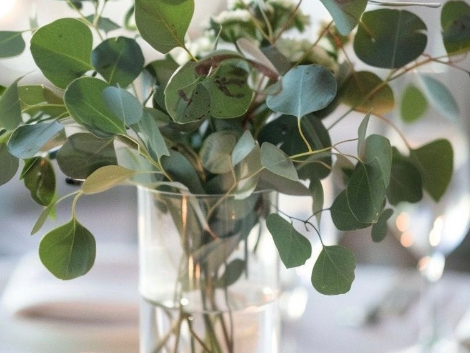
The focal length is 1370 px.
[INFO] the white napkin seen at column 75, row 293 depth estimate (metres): 1.3
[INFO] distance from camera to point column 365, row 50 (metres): 0.9
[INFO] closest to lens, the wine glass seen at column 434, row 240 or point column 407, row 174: point column 407, row 174
